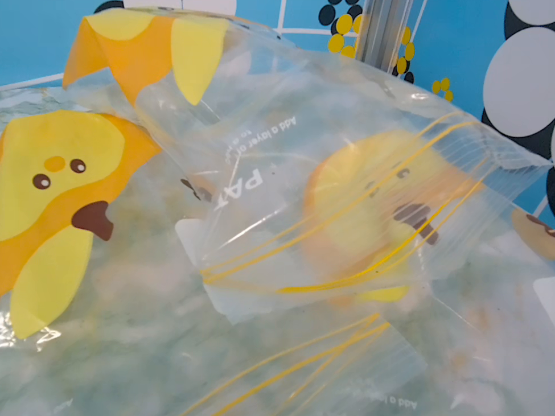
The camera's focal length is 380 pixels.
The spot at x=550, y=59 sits 0.318 meters from the camera.
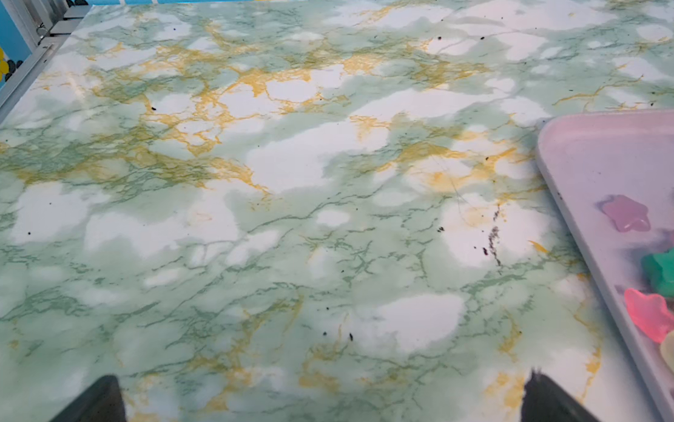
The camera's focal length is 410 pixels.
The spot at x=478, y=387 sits 0.179 meters from the camera.
